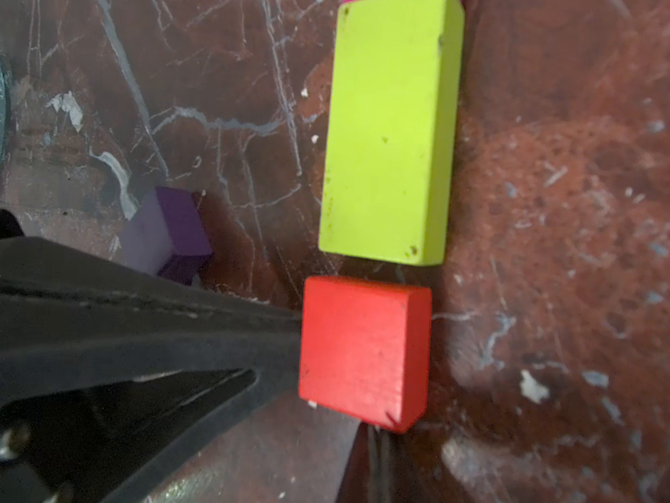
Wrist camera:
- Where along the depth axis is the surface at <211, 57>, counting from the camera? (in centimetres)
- 15 cm
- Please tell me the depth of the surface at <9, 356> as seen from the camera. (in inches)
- 3 in
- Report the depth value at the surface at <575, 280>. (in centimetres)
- 7 cm
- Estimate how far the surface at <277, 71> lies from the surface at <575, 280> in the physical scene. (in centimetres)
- 11 cm
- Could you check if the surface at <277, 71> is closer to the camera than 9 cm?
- no
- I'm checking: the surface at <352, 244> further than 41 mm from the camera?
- yes
